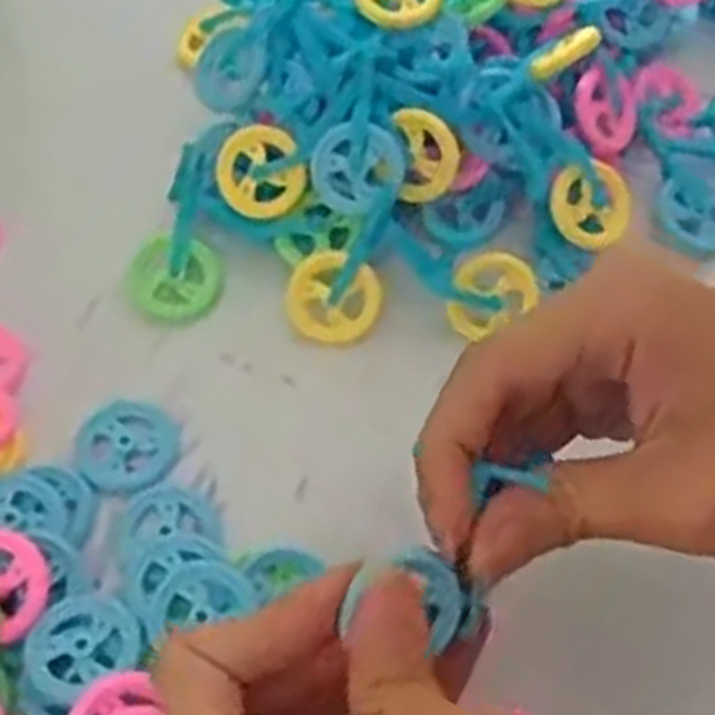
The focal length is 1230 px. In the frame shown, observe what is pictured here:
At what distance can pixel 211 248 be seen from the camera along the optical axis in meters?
0.408

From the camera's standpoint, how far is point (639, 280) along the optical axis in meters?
0.276

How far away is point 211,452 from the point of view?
14.76 inches

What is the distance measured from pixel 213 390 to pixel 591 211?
136mm

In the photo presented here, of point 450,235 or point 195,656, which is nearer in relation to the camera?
point 195,656

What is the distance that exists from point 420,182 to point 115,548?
147mm

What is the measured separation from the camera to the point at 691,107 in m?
0.446

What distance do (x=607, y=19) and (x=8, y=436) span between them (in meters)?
0.249

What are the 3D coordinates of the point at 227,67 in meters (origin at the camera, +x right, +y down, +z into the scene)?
(-0.043, -0.096, 0.405)

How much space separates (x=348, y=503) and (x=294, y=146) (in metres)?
0.118

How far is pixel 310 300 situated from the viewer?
394mm

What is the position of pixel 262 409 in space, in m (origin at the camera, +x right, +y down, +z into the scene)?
(-0.029, 0.016, 0.384)

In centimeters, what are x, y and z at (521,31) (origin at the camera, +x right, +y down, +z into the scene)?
(5.7, -11.5, 42.5)

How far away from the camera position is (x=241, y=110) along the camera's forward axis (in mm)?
404

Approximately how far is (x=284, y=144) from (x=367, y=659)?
187 millimetres

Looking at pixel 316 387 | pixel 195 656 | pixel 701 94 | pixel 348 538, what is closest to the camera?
pixel 195 656

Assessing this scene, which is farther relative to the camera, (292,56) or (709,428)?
(292,56)

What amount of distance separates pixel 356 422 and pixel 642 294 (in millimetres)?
128

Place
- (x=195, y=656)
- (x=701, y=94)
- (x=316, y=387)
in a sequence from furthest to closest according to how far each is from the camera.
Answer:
(x=701, y=94)
(x=316, y=387)
(x=195, y=656)

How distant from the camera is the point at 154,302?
399mm

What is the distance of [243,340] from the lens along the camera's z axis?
39.9 cm

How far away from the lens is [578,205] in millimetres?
401

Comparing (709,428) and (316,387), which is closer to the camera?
(709,428)
